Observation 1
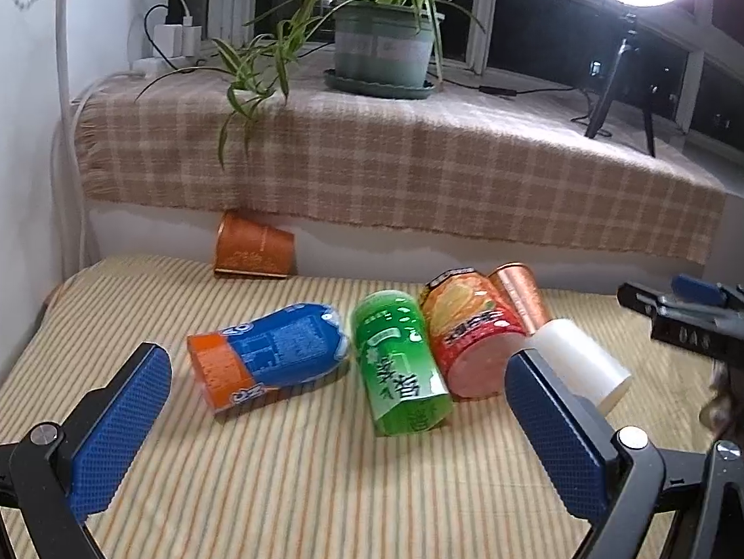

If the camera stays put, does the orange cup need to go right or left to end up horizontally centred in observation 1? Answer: Right
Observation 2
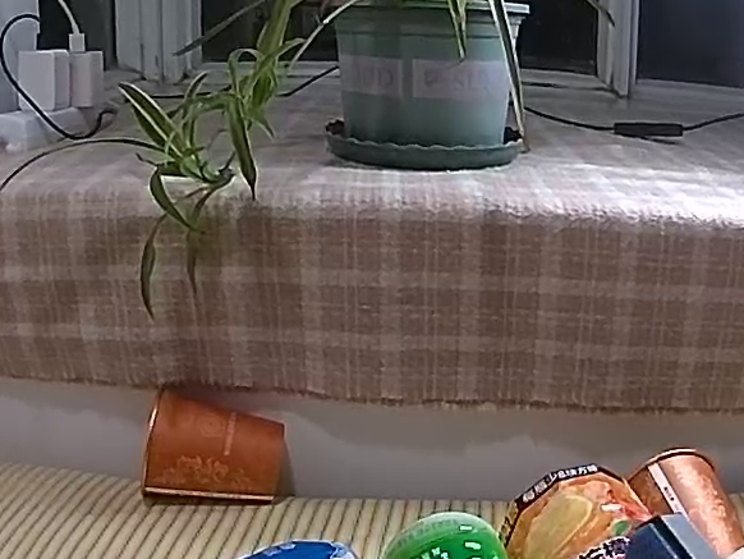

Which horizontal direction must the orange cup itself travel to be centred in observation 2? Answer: Right
